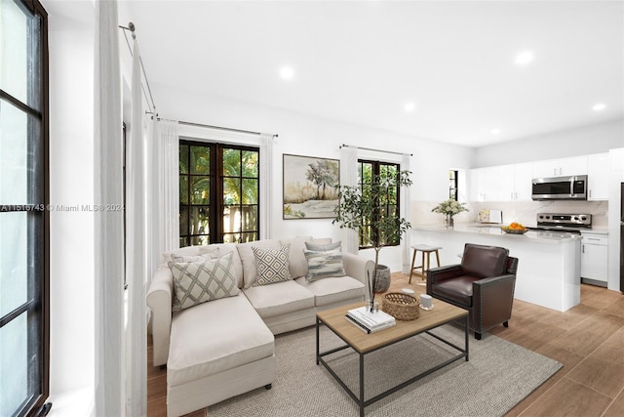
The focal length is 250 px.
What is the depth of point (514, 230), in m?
3.400
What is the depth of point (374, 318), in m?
1.859
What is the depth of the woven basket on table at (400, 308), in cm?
192.7
